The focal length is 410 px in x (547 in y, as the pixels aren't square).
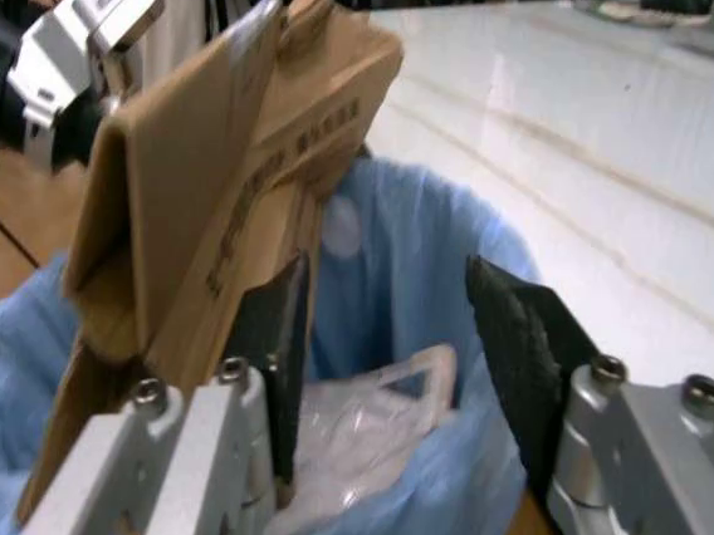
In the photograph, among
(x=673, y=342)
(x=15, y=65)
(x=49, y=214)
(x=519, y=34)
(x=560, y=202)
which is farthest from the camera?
(x=49, y=214)

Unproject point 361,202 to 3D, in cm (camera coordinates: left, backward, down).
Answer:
(-0.3, -23.2, -2.8)

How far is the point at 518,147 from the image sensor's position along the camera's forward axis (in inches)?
14.60

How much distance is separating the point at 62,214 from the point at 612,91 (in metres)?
2.119

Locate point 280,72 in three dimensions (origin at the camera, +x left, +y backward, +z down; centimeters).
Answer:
(3.9, -20.9, -7.5)

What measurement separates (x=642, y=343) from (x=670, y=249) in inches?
3.44

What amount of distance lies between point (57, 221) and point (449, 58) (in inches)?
75.22

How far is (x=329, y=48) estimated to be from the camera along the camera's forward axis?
221 millimetres

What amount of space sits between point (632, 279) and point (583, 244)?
0.112 feet

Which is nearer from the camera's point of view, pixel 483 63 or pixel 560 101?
pixel 560 101

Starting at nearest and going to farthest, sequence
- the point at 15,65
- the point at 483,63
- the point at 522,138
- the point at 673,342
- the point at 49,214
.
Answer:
the point at 673,342, the point at 15,65, the point at 522,138, the point at 483,63, the point at 49,214

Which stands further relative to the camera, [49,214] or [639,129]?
[49,214]

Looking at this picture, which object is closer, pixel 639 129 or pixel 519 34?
pixel 639 129

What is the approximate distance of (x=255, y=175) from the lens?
19.4cm

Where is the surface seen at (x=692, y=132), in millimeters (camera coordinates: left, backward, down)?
(-319, -394, -96)

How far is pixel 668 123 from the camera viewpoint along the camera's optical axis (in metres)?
0.407

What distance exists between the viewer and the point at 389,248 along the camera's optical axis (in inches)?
8.90

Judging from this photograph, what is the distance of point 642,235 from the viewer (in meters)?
0.275

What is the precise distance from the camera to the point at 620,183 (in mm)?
324

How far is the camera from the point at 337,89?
8.41 inches

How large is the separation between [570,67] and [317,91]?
45.8 cm

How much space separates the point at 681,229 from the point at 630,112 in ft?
0.619

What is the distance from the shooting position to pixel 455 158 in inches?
13.98
